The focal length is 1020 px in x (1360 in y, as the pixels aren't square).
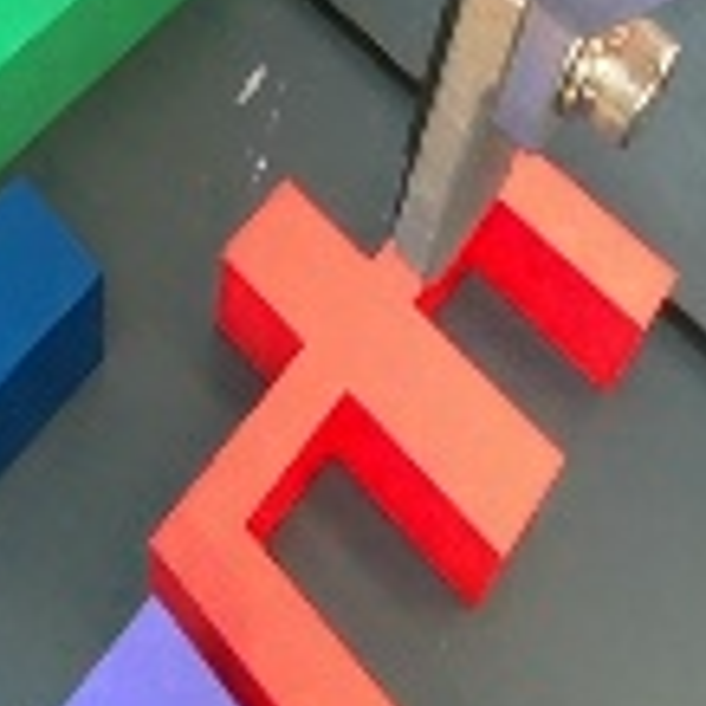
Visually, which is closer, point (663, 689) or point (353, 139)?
point (663, 689)

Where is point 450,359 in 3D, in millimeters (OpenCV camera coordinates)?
(26, 1, 300)

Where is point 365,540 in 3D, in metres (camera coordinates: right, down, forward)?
(0.003, 0.040, 0.307)

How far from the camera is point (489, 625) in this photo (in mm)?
305

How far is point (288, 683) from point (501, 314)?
0.130 metres

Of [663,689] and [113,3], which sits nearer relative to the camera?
[663,689]

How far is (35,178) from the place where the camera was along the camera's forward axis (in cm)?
33.5

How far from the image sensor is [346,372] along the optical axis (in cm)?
29.3

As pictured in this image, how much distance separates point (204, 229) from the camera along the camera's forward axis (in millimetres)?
338

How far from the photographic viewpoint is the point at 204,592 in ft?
0.855

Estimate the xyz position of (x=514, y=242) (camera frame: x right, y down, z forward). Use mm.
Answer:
(49, -26, 331)

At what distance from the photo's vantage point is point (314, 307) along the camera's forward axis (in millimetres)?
299

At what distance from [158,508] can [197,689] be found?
0.089 m

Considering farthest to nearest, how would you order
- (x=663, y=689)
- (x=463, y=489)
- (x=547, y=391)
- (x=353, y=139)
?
1. (x=353, y=139)
2. (x=547, y=391)
3. (x=663, y=689)
4. (x=463, y=489)

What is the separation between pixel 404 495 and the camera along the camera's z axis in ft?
0.981

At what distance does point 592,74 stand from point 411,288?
0.186m

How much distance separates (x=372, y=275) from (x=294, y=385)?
37mm

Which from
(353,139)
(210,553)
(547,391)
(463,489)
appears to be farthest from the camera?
(353,139)

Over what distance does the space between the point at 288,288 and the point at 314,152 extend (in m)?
0.071

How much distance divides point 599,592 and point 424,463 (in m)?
0.064

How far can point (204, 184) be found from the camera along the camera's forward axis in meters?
0.345

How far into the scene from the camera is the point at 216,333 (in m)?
0.324

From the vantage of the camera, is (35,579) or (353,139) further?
(353,139)
